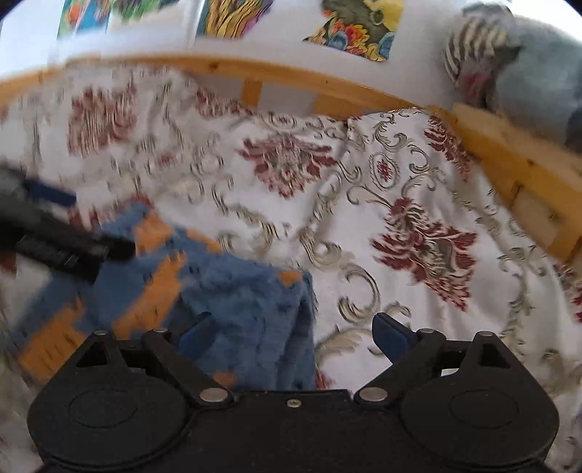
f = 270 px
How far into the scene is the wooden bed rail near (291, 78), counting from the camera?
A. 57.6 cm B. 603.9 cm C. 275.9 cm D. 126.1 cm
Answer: A
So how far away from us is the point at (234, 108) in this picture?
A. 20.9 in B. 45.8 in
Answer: A
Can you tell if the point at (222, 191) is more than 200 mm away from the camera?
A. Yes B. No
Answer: A
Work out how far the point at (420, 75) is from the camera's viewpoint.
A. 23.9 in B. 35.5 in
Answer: A
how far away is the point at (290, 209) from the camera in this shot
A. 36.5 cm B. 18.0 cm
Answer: A
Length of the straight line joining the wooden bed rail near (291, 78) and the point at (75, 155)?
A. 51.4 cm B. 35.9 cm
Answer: A
